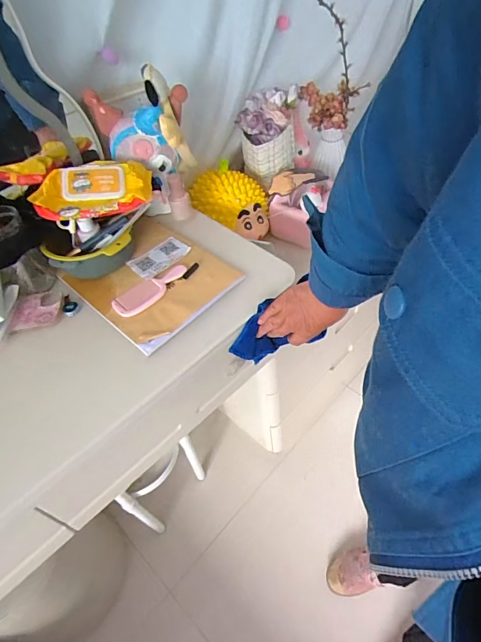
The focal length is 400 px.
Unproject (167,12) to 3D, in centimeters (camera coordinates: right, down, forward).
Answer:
(-18.5, -78.3, 101.2)

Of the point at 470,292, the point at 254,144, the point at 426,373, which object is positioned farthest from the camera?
the point at 254,144

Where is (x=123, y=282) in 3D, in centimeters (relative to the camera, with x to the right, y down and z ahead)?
(-19.6, -6.4, 66.6)

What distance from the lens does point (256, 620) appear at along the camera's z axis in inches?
39.82

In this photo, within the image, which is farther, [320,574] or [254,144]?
[320,574]

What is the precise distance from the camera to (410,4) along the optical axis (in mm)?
1302

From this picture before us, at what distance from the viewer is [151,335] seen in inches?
23.14

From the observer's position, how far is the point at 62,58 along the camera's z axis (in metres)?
1.106

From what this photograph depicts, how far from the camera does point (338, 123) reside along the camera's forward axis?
0.917 m

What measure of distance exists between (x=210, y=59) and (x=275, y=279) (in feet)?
3.513

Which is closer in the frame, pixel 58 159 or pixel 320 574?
pixel 58 159

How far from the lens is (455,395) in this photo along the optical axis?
6.21 inches

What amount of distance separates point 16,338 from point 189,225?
1.143ft

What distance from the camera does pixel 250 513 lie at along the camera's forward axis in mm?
1129

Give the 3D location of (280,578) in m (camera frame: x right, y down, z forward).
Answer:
(0.104, 0.670, 1.035)

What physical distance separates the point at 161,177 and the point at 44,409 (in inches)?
17.09

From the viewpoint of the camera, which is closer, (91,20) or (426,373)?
(426,373)

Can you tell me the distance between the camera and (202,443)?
119.4 cm

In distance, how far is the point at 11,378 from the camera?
577mm

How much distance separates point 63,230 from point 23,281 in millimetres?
104

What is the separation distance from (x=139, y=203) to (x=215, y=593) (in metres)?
1.003

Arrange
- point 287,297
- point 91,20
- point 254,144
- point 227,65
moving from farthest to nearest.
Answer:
point 227,65 → point 91,20 → point 254,144 → point 287,297

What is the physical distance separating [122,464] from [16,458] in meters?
0.142
